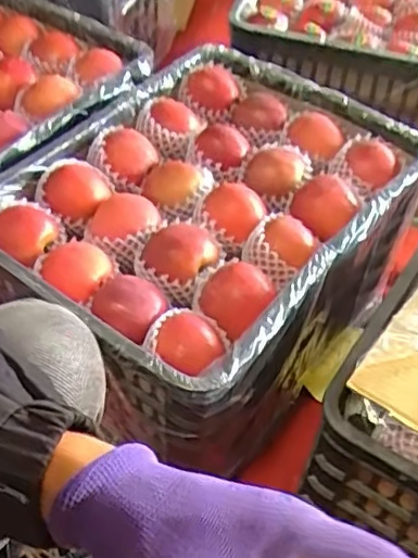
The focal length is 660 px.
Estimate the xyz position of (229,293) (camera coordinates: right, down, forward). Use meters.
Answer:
(0.022, 0.016, 0.709)

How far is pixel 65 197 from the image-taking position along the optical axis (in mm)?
795

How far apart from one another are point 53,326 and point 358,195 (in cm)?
53.0

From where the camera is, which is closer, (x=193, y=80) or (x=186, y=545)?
(x=186, y=545)

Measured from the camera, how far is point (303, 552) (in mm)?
249

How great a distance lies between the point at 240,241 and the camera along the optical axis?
0.778 metres

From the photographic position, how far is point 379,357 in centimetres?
62.8

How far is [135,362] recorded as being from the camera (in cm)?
62.5

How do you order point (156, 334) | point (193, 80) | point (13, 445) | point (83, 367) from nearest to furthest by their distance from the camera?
point (13, 445)
point (83, 367)
point (156, 334)
point (193, 80)

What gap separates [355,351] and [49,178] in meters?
0.415

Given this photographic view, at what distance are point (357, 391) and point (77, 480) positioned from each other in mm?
389

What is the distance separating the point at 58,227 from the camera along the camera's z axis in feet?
2.542

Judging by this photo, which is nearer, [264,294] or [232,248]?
[264,294]

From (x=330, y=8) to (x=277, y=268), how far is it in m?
0.573

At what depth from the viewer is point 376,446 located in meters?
0.575

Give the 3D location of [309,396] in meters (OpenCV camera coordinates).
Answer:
(0.146, 0.171, 0.948)

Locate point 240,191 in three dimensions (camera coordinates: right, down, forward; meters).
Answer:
(0.038, -0.106, 0.825)

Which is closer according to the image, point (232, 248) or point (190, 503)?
point (190, 503)

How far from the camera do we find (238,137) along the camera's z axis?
891 mm

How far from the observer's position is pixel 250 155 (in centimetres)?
87.7

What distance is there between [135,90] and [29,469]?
70.9 centimetres

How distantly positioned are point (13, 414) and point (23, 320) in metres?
0.117

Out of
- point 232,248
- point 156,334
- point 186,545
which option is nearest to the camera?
point 186,545
